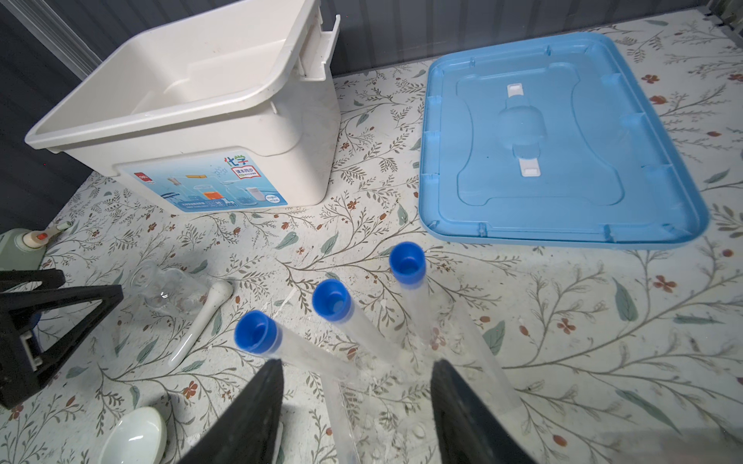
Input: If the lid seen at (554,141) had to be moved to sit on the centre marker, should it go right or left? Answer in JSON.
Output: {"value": "left"}
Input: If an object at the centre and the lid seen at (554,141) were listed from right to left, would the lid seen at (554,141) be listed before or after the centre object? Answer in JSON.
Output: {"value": "before"}
